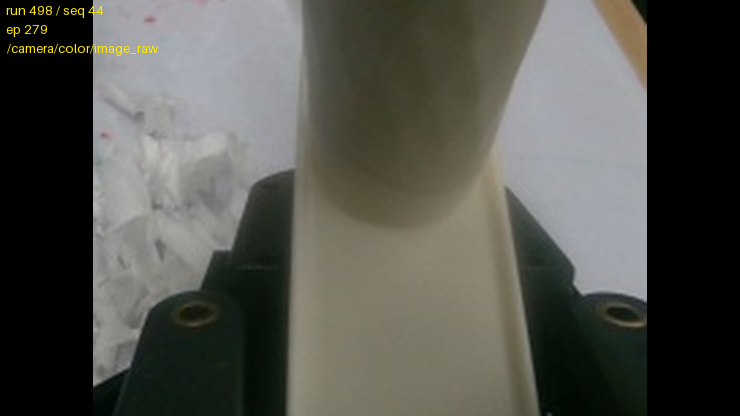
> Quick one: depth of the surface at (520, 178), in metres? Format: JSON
{"value_m": 0.309}
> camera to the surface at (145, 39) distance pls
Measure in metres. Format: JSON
{"value_m": 0.246}
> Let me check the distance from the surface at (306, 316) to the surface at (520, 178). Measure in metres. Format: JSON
{"value_m": 0.250}
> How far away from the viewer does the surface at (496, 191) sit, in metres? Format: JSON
{"value_m": 0.090}
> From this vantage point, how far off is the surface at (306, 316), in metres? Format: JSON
{"value_m": 0.076}
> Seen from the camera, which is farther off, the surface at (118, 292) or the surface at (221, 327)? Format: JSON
{"value": "surface at (118, 292)"}
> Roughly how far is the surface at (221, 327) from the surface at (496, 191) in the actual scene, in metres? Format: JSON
{"value_m": 0.045}
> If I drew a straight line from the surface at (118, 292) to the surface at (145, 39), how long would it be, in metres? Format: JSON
{"value_m": 0.118}
